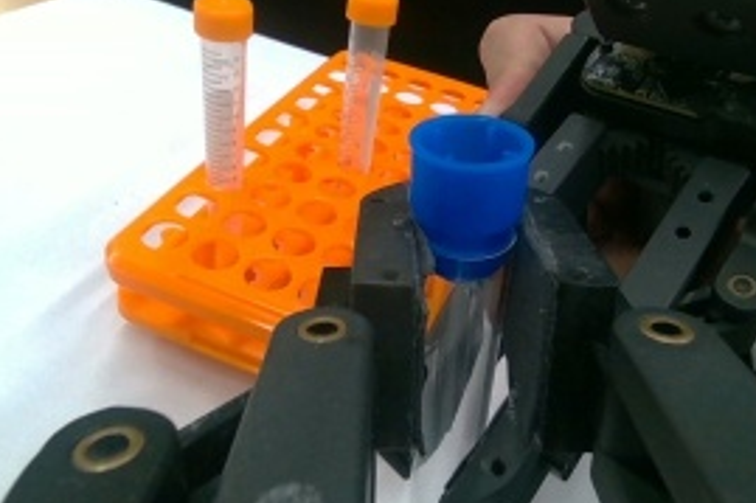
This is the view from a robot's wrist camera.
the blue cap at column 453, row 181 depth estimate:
9 centimeters
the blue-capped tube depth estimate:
10 centimeters
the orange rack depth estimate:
24 centimeters
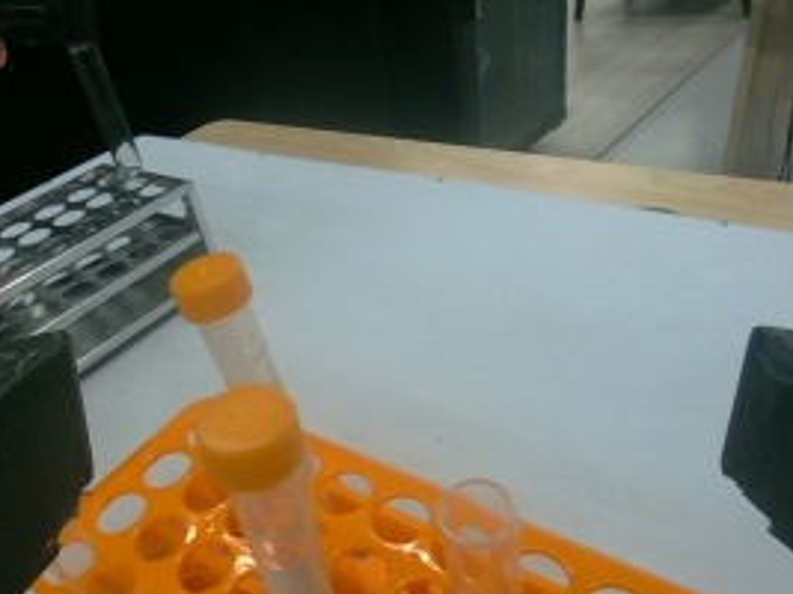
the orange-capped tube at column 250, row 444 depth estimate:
12 centimeters
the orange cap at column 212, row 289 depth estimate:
17 centimeters
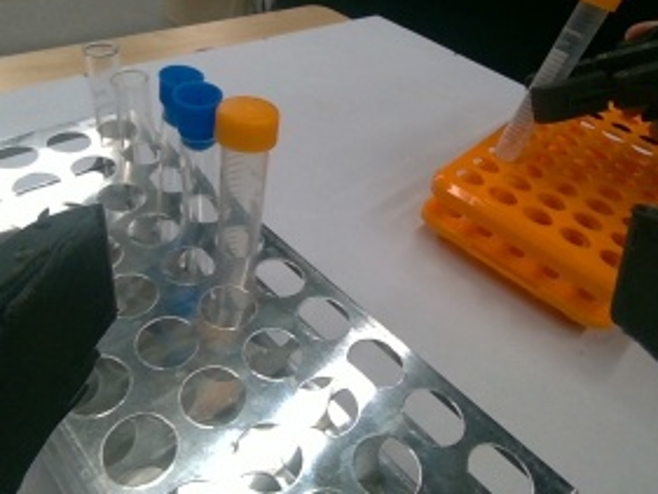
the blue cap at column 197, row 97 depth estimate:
18 centimeters
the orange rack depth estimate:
30 centimeters
